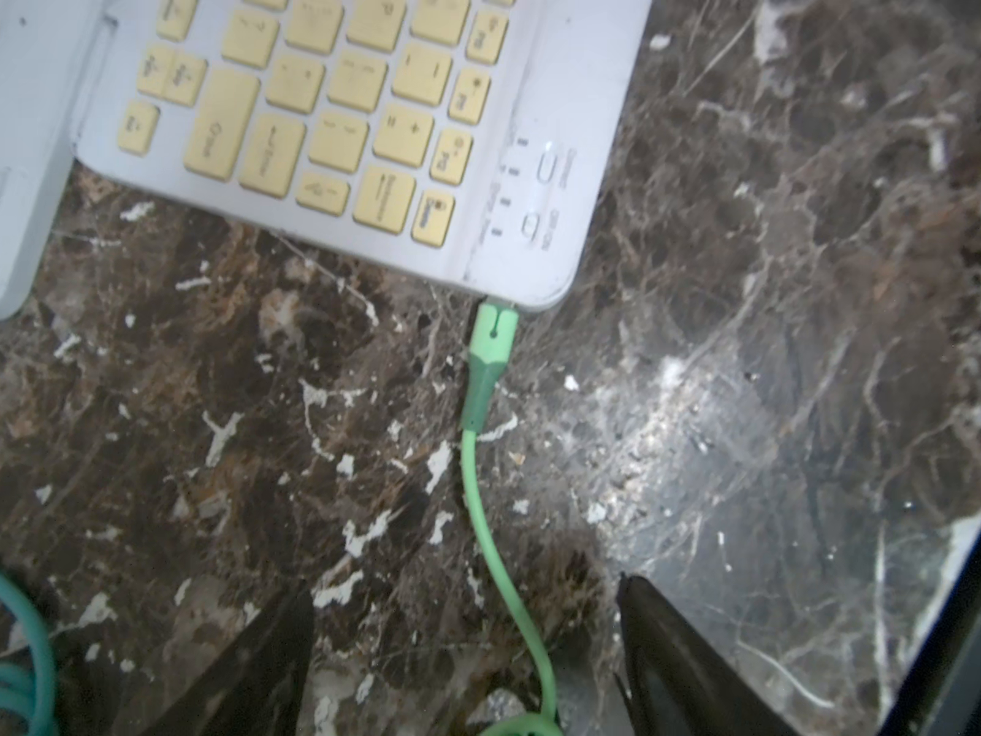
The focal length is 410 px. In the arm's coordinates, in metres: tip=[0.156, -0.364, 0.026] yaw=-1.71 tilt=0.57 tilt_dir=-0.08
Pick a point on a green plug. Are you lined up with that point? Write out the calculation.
Green plug: pixel (496, 325)
Spot straight below the gripper: (467, 573)
Gap right in the image ~ 0.009 m
Gap up in the image ~ 0.062 m
Image right, in the arm's axes = (cos(yaw), sin(yaw)) = (cos(-1.71), sin(-1.71)) = (-0.139, -0.990)
Image up, in the arm's axes = (-sin(yaw), cos(yaw)) = (0.990, -0.139)
Move = gap right * image right + gap up * image up = 0.009 * (-0.139, -0.990) + 0.062 * (0.990, -0.139) = (0.060, -0.018) m
Target = tip + move = (0.156, -0.364) + (0.060, -0.018) = (0.216, -0.382) m
Length of the move = sqrt(0.060**2 + (-0.018)**2) = 0.063 m
Lined up (within 0.02 m)? 0.063 >= 0.02, so no
